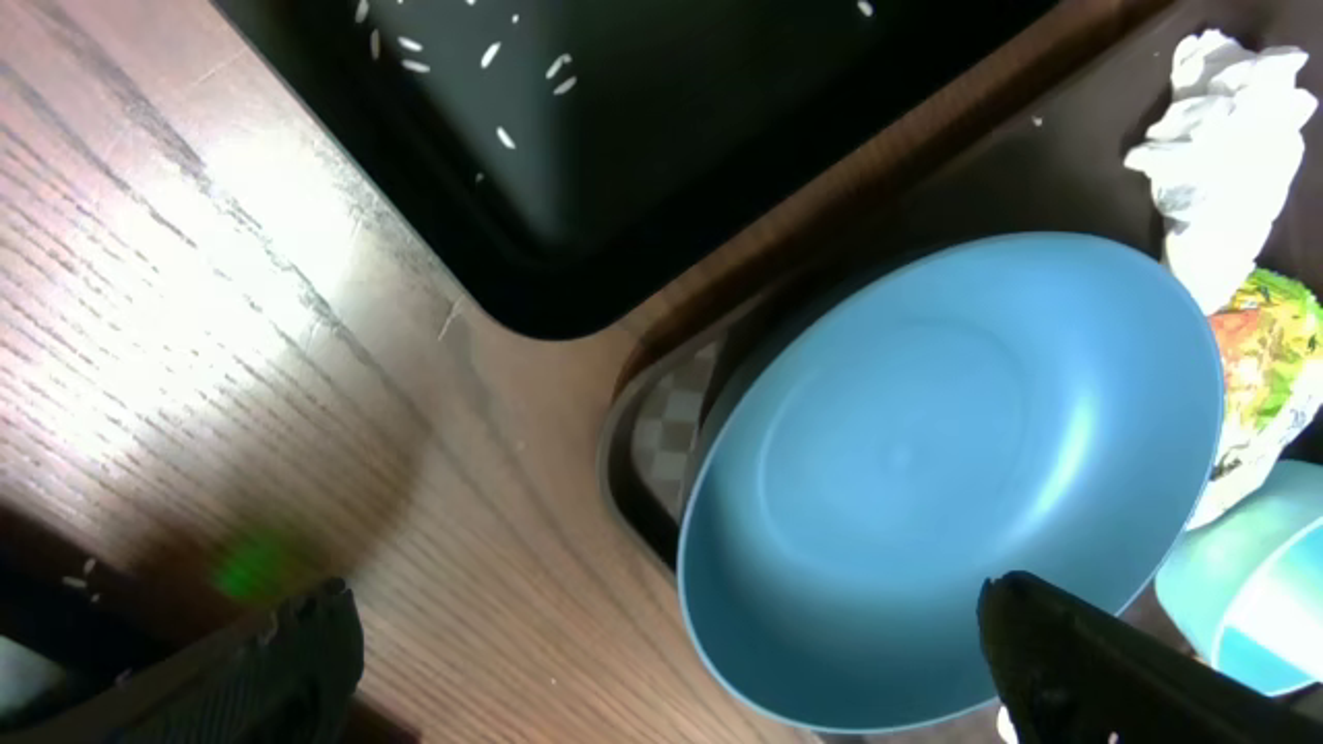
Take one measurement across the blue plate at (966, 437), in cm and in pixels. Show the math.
True span ≈ 19.6 cm
Opposite edges: (699, 648), (1197, 308)
Span in pixels = √((1197 − 699)² + (648 − 308)²) = 603 px
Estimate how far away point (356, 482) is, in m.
0.229
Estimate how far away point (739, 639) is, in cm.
25.0
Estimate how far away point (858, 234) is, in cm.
22.9
